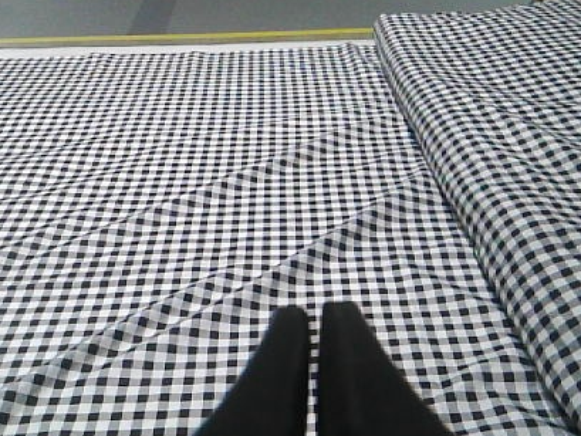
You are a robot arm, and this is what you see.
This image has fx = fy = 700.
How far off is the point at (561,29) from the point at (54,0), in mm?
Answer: 3092 millimeters
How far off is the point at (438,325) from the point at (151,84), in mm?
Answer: 820 millimeters
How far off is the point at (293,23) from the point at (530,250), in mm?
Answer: 2682 millimeters
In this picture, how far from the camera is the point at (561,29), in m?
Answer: 1.231 meters
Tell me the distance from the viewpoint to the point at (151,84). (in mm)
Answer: 1347 millimeters
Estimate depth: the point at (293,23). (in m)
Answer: 3.229 meters
